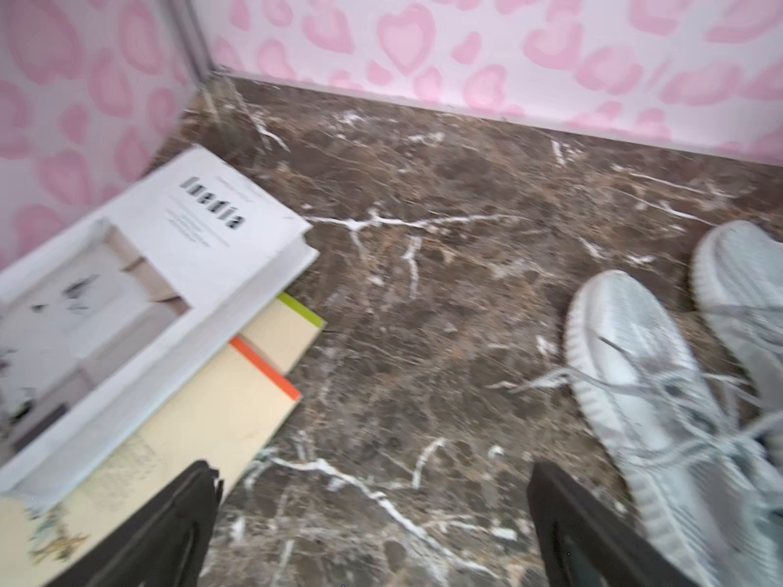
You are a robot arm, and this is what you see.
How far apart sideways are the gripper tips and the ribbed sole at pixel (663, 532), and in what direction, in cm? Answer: Right by 19.5 centimetres.
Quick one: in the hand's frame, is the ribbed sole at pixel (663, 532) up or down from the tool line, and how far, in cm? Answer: Down by 14.6 centimetres.
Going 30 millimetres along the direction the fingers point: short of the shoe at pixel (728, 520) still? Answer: Yes.
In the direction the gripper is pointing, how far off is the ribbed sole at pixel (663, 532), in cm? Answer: ~6.5 centimetres.
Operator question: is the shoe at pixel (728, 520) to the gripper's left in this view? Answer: No.
